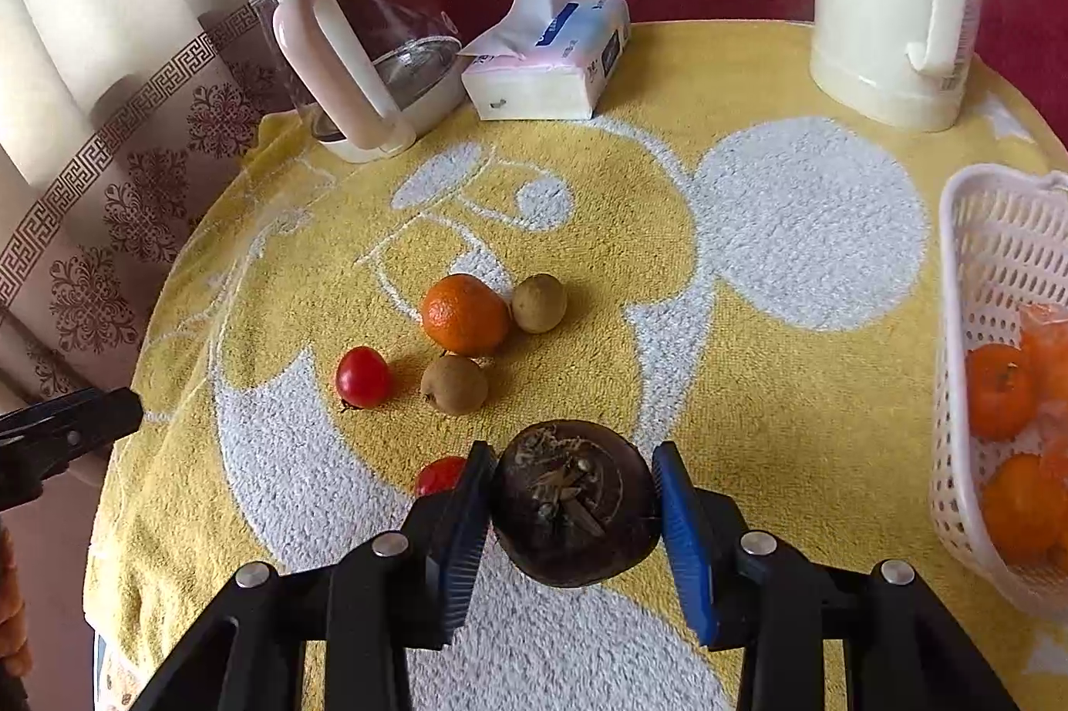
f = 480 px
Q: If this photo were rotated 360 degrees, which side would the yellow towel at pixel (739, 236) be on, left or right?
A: right
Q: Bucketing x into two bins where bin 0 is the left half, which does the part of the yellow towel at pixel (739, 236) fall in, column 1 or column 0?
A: column 1
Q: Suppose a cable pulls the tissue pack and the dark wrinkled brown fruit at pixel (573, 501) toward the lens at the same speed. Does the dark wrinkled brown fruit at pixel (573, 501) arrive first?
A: yes
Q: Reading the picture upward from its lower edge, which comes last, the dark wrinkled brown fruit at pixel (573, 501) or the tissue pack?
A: the tissue pack
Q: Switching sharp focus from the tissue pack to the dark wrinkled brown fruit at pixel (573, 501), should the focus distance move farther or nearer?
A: nearer
